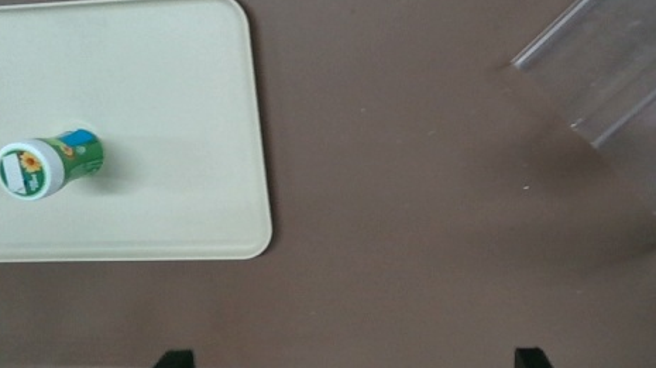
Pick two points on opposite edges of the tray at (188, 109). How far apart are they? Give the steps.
True span: about 27.3 cm
Edges: (100, 0), (103, 259)
Span in the image = sqrt((103 - 100)^2 + (259 - 0)^2) = 259 px
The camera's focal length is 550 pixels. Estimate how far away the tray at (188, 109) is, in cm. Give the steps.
Distance = focal length * true span / span in the image = 550 * 27.3 / 259 = 58.0 cm
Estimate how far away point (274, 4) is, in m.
0.508
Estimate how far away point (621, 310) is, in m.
0.552
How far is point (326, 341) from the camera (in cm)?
59.2
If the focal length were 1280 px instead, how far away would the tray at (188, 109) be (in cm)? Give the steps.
Distance = focal length * true span / span in the image = 1280 * 27.3 / 259 = 134.9 cm
